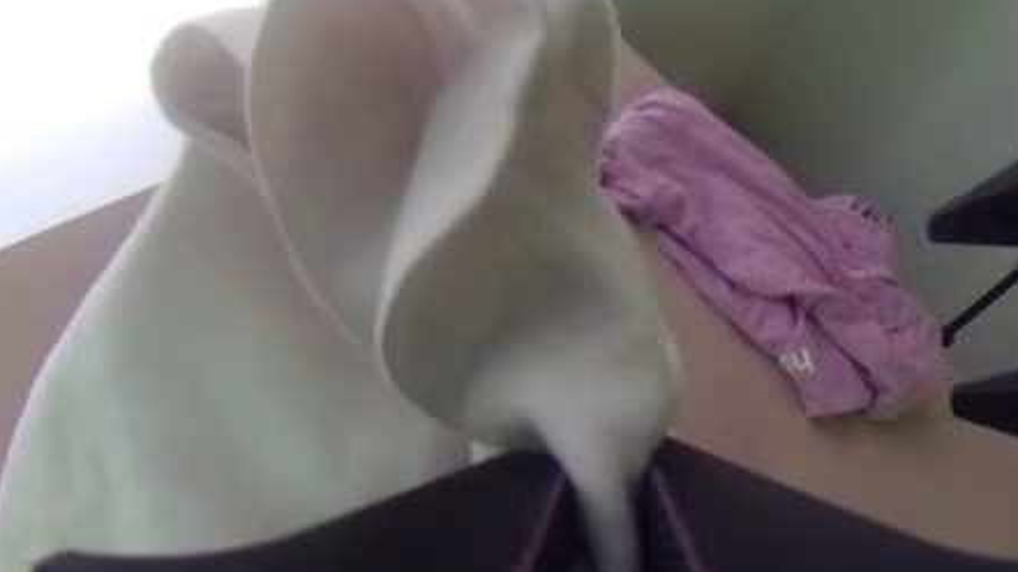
Input: What's the z-distance of the pink cloth at (786, 257) from the camera (cm)? Leave out the unit.
Output: 53.3
Input: how long the pink cloth at (786, 257) is (cm)? Leave out the unit.
Output: 30.1
